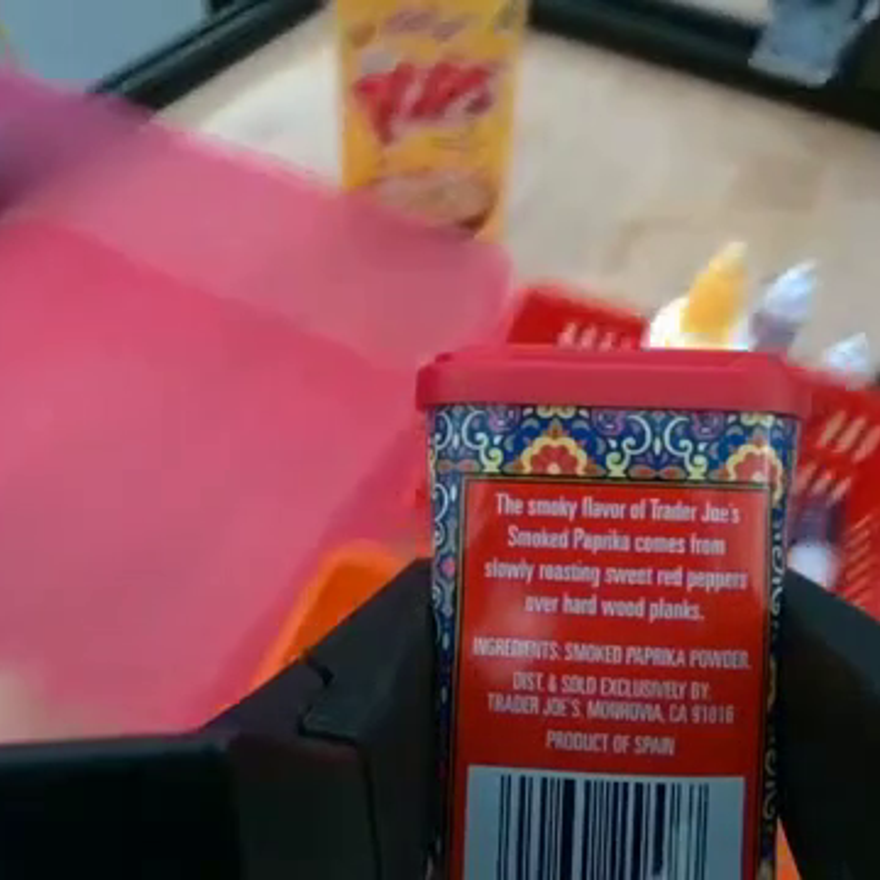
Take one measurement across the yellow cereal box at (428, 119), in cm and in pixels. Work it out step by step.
Actual size ~ 7.2 cm
Edges: (338, 119), (512, 119)
Size in pixels = 512 - 338 = 174 px
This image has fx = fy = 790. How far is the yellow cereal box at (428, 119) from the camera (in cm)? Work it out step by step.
Depth = focal length * actual size / size in pixels = 790 * 7.2 / 174 = 32.7 cm
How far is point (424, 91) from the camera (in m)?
0.316
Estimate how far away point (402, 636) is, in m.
0.080
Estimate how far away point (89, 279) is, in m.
0.333
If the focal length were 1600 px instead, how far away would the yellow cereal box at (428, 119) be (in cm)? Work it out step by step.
Depth = focal length * actual size / size in pixels = 1600 * 7.2 / 174 = 66.2 cm
